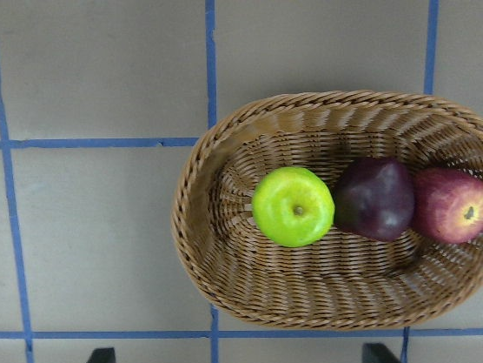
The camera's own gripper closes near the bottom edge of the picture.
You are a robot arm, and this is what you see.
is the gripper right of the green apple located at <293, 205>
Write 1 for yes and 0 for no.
0

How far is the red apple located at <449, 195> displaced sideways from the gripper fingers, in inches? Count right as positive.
8.6

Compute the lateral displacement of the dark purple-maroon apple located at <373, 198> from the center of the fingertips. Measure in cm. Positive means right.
14.7

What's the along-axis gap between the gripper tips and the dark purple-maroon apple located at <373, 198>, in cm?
23.3

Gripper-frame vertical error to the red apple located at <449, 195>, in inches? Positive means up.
1.8

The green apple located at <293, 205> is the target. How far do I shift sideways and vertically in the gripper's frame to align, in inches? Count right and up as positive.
2.7, 1.4

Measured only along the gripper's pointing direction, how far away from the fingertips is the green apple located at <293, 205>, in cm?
23.1

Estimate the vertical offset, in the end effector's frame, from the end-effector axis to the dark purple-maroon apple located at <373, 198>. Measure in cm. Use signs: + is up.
4.3

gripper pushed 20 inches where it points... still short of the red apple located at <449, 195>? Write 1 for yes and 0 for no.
0

